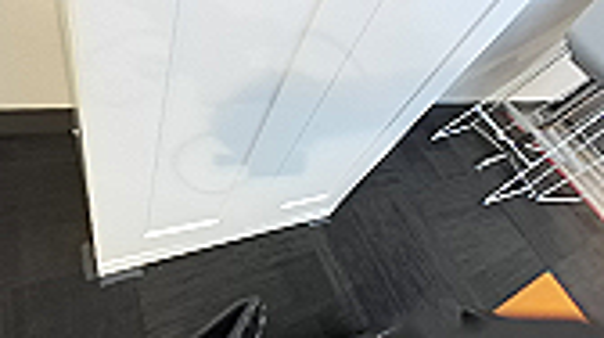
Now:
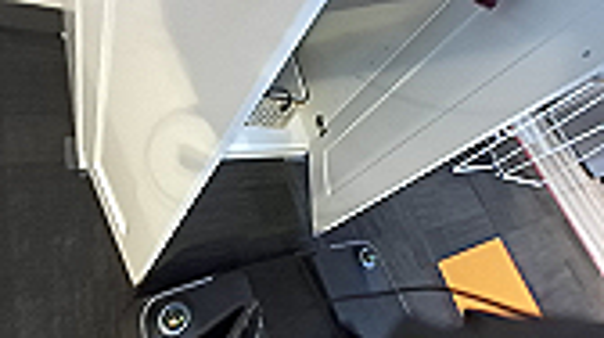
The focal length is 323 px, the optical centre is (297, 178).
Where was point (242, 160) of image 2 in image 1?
[264, 234]
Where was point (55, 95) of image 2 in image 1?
[70, 199]
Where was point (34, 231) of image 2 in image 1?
out of view
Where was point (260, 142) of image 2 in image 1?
[283, 214]
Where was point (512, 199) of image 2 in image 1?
[552, 222]
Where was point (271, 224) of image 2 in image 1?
[305, 302]
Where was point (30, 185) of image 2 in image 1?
[50, 306]
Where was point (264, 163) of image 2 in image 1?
[288, 233]
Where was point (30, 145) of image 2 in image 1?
[48, 260]
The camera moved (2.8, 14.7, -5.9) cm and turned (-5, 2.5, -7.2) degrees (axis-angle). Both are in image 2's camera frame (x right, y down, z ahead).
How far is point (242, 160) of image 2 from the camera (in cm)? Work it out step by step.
Match in image 1: (264, 234)
Lens distortion: small
With the camera's turn undone = (264, 234) rotated by (5, -2.5, 7.2) degrees = (245, 200)
Shift in y = 200 - 160 = 40 px
Pixels from centre = 200 - 178 = 22 px
Depth = (focal length * move down - pixels from centre * move ahead) / shift = (323 * 14.7 - 22 * (-5.9)) / 40 = (4748.1 - (-129.8)) / 40 = 4877.9 / 40 = 121.9 cm
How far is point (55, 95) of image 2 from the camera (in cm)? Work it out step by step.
Match in image 1: (70, 199)
Lens distortion: small
With the camera's turn undone = (70, 199) rotated by (5, -2.5, 7.2) degrees = (49, 141)
Shift in y = 141 - 95 = 46 px
Pixels from centre = 141 - 178 = -37 px
Depth = (focal length * move down - pixels from centre * move ahead) / shift = (323 * 14.7 - (-37) * (-5.9)) / 46 = (4748.1 - 218.3) / 46 = 4529.8 / 46 = 98.5 cm
